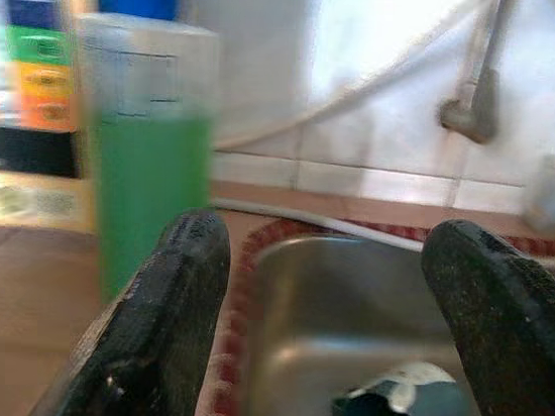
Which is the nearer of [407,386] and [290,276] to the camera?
[407,386]

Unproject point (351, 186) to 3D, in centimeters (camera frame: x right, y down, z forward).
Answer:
(9.0, -2.6, 48.2)

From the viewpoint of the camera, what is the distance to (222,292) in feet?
0.327

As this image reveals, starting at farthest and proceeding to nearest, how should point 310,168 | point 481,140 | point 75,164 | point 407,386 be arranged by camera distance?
point 310,168 > point 481,140 > point 407,386 > point 75,164

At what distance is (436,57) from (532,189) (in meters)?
0.192

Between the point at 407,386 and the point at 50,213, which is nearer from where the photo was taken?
the point at 50,213

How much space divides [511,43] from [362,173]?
20.7 cm

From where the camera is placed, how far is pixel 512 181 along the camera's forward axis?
0.478m

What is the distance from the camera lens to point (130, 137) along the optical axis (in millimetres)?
183

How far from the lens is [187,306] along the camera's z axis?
71mm

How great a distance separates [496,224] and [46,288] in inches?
17.88

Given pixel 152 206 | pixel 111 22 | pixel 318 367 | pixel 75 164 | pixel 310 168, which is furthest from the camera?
pixel 310 168

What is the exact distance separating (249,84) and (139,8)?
26.3cm

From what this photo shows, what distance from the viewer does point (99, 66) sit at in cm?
17.7

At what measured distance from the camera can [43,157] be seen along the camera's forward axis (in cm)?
27.4

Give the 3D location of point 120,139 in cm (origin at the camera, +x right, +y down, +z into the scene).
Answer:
(-7.0, -3.0, 18.4)

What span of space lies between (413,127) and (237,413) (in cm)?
35.6

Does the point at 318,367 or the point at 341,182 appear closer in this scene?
the point at 318,367

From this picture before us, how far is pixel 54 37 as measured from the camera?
9.49 inches

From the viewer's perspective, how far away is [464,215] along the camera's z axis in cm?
47.4

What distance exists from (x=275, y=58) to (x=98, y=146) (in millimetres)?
277

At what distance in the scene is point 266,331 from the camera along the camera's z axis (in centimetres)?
38.1

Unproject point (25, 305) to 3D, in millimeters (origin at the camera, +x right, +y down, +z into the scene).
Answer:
(-159, 62, 264)
